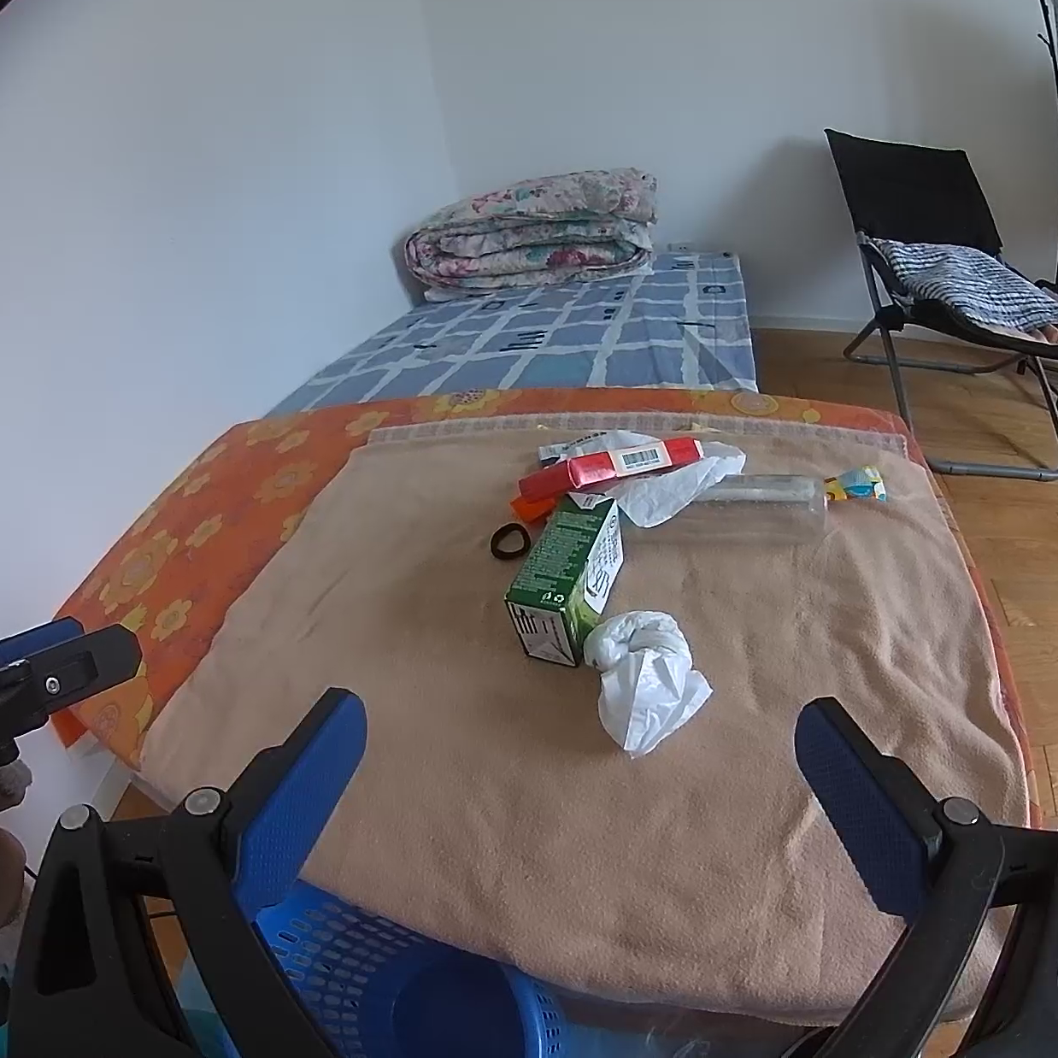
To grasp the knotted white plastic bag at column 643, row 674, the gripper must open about 6.2 cm.
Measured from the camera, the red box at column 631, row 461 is 39.6 cm away.
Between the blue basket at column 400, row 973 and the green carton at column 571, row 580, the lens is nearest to the green carton.
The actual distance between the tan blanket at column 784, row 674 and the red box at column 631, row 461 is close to 19.3 cm.
